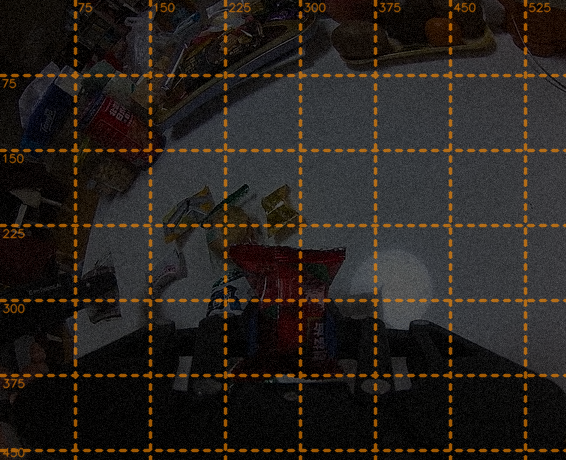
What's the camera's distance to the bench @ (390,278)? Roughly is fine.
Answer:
200 mm
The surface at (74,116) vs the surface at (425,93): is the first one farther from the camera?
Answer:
yep
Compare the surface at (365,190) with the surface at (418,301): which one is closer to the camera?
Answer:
the surface at (418,301)
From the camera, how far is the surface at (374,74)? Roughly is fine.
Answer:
280 mm
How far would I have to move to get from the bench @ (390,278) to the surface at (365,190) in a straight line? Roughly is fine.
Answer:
80 mm
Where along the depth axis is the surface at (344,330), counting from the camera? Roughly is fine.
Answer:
100 mm
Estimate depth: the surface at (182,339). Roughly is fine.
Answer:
87 mm
